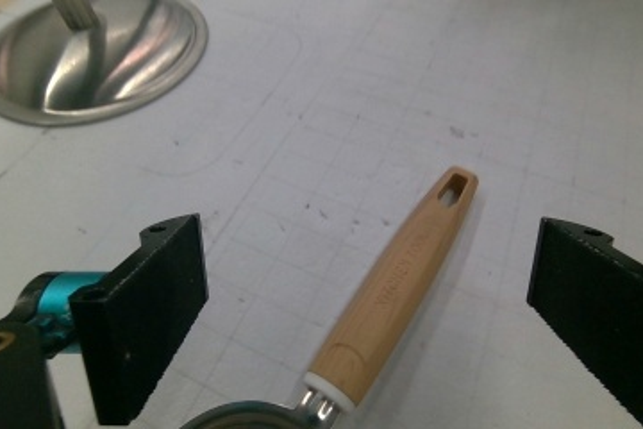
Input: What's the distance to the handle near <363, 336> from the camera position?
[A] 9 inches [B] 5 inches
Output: B
